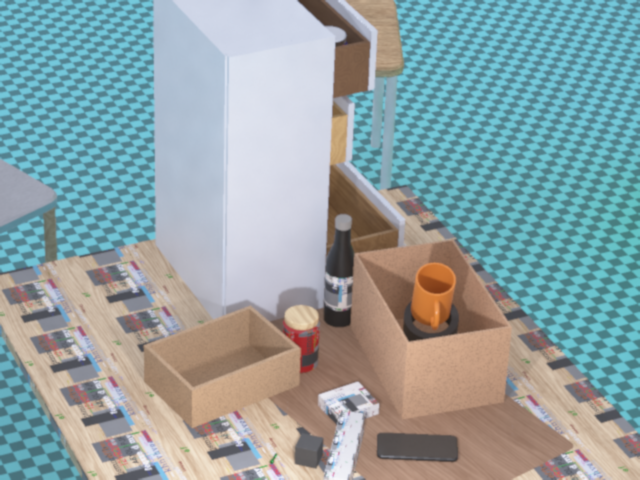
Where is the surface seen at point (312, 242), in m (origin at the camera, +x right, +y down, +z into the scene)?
(-0.014, 0.005, 3.929)

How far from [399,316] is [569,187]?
1.714 metres

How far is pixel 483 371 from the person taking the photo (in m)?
3.736

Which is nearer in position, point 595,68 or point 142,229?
point 142,229

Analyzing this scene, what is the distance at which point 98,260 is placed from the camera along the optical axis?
13.581ft

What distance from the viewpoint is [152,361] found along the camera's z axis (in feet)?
12.296

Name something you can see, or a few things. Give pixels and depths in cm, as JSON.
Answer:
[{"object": "bin", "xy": [221, 366], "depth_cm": 384.8}, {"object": "mug", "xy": [433, 294], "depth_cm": 374.5}]

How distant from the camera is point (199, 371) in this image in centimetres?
383.3

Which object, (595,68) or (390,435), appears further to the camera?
(595,68)

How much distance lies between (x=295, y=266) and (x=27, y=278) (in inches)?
21.72

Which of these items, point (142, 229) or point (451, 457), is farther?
point (142, 229)

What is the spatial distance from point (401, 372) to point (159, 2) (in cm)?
83.6

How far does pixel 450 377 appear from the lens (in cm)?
371.9

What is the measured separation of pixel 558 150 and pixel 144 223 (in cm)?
121.4

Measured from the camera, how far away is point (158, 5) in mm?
3873

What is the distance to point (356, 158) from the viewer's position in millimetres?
5689

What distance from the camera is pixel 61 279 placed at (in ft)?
13.379

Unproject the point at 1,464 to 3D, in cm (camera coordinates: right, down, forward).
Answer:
(-70.3, 49.5, 452.7)
